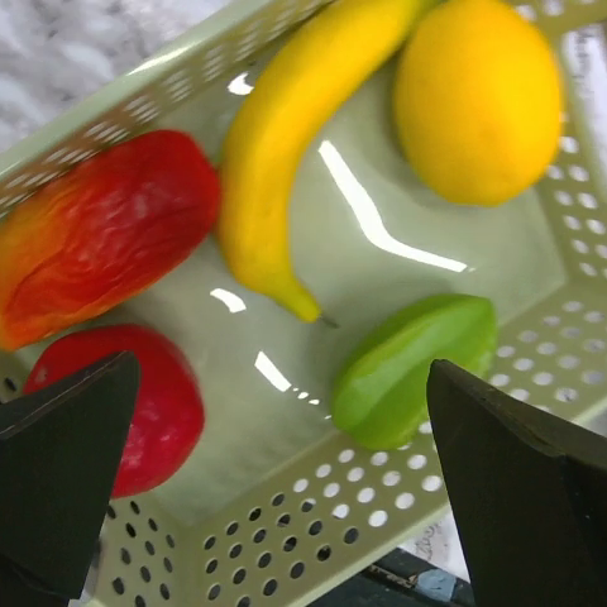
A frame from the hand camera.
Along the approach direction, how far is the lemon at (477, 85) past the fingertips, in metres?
Looks like 0.102m.
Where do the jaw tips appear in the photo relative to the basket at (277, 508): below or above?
The jaw tips appear above the basket at (277, 508) in the photo.
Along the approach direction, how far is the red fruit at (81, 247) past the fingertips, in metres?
Looks like 0.052m.
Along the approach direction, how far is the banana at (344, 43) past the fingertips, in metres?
Looks like 0.121m.
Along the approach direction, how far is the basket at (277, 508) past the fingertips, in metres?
Looks like 0.007m.
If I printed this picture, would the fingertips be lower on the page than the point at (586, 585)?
No.
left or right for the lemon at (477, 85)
I'd say right.
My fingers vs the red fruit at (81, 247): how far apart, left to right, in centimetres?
7.3cm to the left, approximately.
